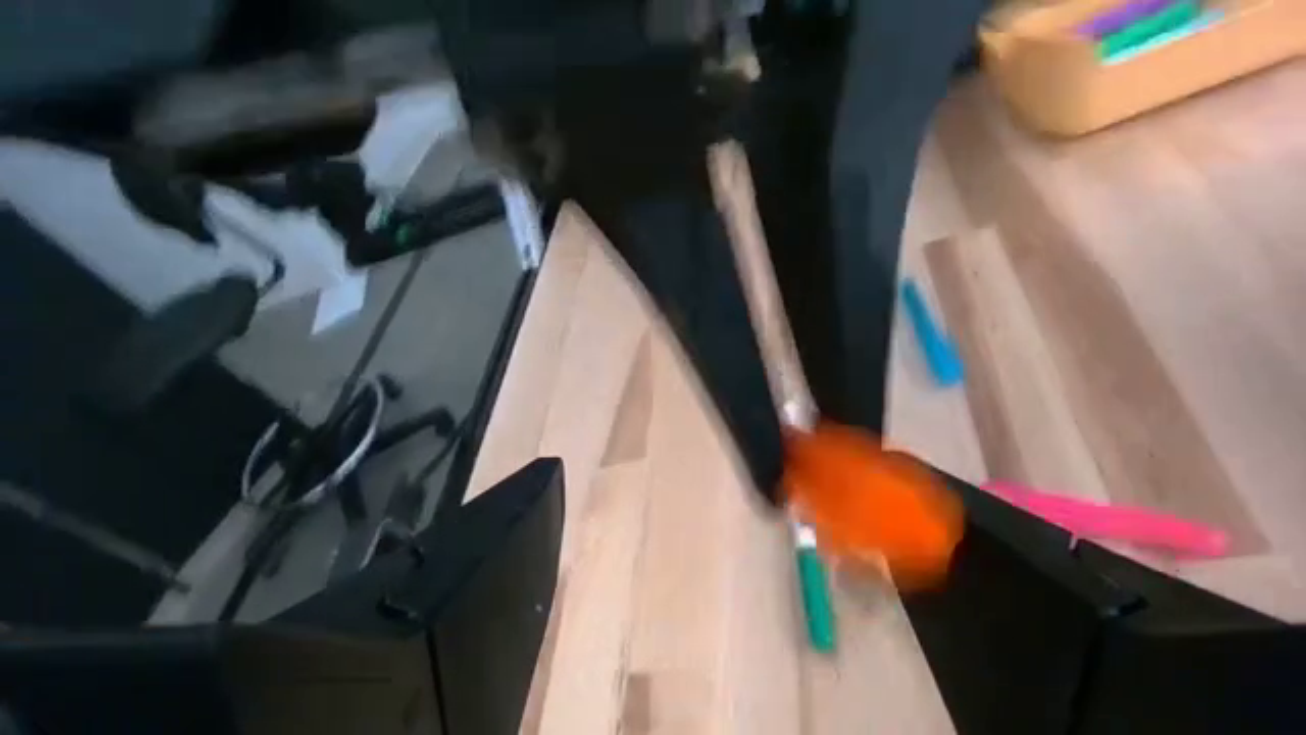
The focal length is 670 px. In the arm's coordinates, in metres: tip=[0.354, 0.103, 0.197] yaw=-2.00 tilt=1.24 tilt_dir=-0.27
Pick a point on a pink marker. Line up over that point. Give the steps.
Pink marker: pixel (1102, 523)
Going straight down, the gripper lands: below the image
Error right in the image: about 0.092 m
Error up in the image: about 0.089 m
Image right, in the arm's axes = (cos(yaw), sin(yaw)) = (cos(-2.00), sin(-2.00)) = (-0.416, -0.909)
Image up, in the arm's axes = (-sin(yaw), cos(yaw)) = (0.909, -0.416)
Move = error right * image right + error up * image up = 0.092 * (-0.416, -0.909) + 0.089 * (0.909, -0.416) = (0.043, -0.121) m
New position = tip + move = (0.354, 0.103) + (0.043, -0.121) = (0.397, -0.018) m
Length of the move = sqrt(0.043^2 + (-0.121)^2) = 0.128 m
Lined up before the move (within 0.02 m)? 0.128 >= 0.02, so no
